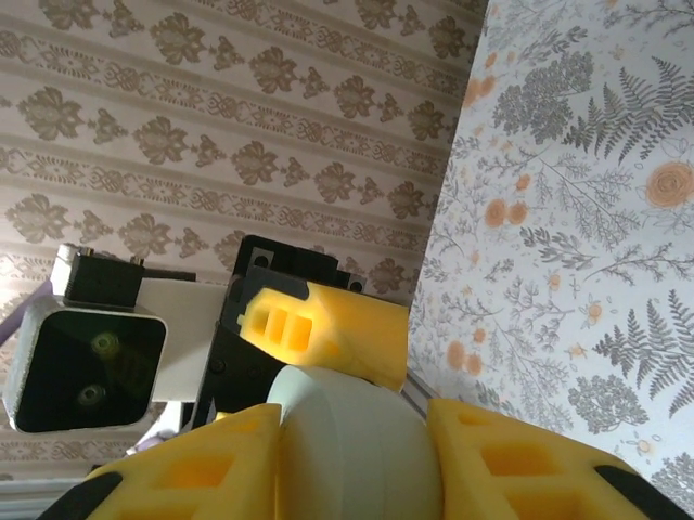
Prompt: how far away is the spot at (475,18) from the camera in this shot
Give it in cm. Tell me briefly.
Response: 73.0cm from the camera.

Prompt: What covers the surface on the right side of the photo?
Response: A white covering with a botanical print

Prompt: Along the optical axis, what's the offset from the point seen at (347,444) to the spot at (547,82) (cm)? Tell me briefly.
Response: The spot at (547,82) is 44.3cm farther back.

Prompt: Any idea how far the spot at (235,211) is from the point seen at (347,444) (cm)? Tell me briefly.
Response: Just about 63.1cm.

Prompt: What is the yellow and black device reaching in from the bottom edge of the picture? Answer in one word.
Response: Gripper

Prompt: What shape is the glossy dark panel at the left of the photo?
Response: A square with rounded corners

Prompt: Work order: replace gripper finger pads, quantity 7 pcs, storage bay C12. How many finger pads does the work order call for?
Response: 7 pcs

